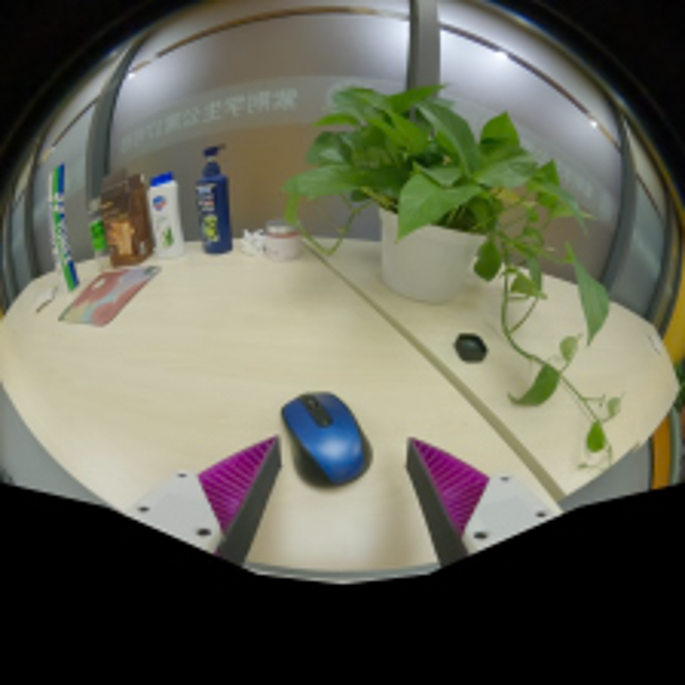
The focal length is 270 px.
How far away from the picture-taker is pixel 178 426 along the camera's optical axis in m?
0.216

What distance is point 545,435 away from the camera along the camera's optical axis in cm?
23.1

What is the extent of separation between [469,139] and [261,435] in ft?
1.283

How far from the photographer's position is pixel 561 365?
32.7 cm

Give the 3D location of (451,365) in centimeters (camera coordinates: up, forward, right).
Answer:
(-2.9, 31.1, 13.3)

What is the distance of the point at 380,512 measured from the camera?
17.9cm

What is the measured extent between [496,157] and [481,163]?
1.21 inches

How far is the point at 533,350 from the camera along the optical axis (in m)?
0.349

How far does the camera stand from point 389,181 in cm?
25.9

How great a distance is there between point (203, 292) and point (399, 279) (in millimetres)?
320

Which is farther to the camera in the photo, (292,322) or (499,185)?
(292,322)

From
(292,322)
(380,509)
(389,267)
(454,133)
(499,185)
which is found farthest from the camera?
(389,267)

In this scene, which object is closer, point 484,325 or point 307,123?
point 484,325

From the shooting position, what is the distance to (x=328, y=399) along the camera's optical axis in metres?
0.228

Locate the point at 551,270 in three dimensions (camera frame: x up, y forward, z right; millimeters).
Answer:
(242, 675, 712)

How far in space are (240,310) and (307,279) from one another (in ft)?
0.434

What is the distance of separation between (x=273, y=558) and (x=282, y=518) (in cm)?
3.6

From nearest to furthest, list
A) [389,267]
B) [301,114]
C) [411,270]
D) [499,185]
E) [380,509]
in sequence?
[380,509] → [499,185] → [411,270] → [389,267] → [301,114]

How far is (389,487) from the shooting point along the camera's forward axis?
0.643ft

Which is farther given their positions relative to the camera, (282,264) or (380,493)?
(282,264)

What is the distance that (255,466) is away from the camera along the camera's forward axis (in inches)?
4.80

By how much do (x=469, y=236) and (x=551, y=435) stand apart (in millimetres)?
282

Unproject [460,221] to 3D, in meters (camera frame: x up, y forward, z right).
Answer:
(0.174, 0.334, 0.170)
